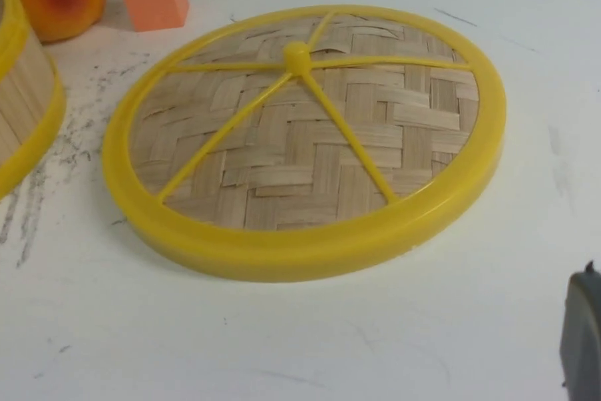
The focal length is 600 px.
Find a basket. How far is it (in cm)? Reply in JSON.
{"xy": [301, 152], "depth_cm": 29.5}
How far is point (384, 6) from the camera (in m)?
0.45
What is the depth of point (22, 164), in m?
0.35
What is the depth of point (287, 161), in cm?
29.3
